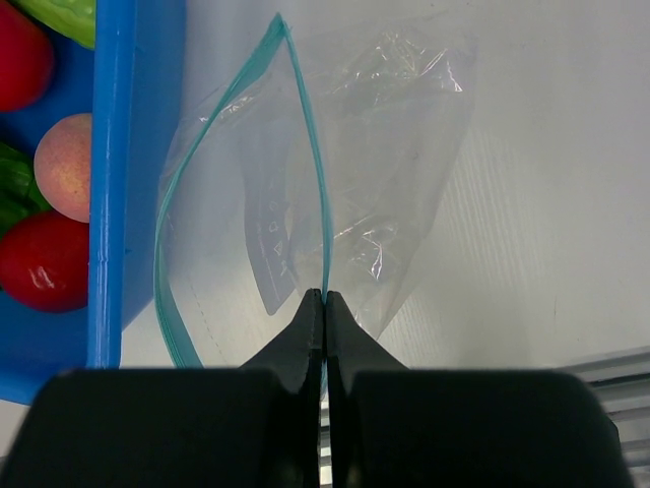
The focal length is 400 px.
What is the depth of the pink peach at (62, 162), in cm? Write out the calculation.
Physical size: about 6.1 cm
Opposite edges: (61, 213), (63, 119)
Apparent size = sqrt((63 - 61)^2 + (213 - 119)^2) = 94 px
Distance from the camera = focal length * physical size / apparent size = 400 * 6.1 / 94 = 26.0 cm
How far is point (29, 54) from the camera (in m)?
0.27
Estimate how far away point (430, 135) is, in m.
0.30
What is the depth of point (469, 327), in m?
0.33
